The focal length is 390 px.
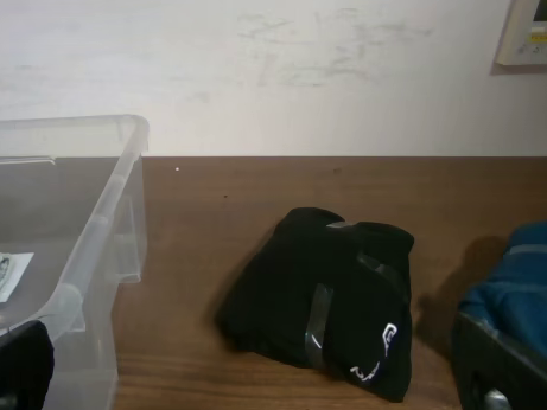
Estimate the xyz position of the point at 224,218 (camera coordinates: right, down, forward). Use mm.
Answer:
(-60, 17, 468)

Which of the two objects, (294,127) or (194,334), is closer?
(194,334)

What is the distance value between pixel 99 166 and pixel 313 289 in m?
0.22

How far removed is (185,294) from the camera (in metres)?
0.35

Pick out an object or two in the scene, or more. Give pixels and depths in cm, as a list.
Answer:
- scuffed white wall [212,61]: 55.5 cm

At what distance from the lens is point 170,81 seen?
56.5 cm

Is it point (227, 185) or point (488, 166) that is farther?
point (488, 166)

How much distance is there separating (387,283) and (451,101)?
0.42m

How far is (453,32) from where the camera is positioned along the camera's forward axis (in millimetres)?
563

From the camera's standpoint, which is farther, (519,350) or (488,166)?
(488,166)

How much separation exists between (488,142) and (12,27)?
74.8cm

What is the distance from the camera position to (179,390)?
266mm

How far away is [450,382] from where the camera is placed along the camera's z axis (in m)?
0.09

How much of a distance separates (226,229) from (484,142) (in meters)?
0.46

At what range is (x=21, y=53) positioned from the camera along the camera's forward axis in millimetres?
529

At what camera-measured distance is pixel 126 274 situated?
360 millimetres

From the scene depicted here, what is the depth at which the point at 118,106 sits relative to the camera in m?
0.58

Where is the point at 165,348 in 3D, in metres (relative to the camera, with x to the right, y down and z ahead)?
(-0.085, 0.114, 0.297)
